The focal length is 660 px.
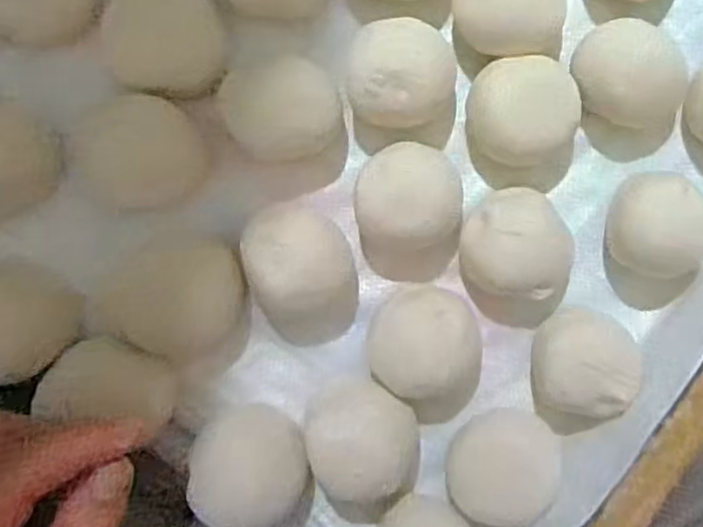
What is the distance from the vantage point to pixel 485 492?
1.048 feet

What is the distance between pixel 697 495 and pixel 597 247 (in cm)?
17.2

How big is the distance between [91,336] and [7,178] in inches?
3.28

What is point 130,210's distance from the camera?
0.334 m

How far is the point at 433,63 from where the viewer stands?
30.3 centimetres

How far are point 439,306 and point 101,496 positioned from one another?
0.497 ft

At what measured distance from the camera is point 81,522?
0.257 meters

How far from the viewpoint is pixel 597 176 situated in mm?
338

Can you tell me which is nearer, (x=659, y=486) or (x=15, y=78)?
(x=659, y=486)

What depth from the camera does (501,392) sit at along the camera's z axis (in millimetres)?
353

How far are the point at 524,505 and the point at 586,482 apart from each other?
33mm

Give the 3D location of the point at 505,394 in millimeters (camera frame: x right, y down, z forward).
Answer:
(83, 68, 353)

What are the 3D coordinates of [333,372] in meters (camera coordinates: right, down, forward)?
(-0.007, 0.052, 0.341)

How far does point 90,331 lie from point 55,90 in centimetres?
11.3

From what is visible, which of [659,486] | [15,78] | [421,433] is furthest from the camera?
[421,433]

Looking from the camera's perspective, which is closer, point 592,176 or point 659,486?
point 659,486

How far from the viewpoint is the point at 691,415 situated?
28.8 cm

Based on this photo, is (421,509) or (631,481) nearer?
(631,481)

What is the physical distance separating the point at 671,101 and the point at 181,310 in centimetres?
26.2

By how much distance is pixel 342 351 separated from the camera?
342 mm

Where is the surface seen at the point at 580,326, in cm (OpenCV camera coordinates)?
(11.5, 3.1, 32.3)

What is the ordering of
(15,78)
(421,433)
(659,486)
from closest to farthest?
(659,486) → (15,78) → (421,433)

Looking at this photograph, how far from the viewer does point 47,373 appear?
32.6 cm
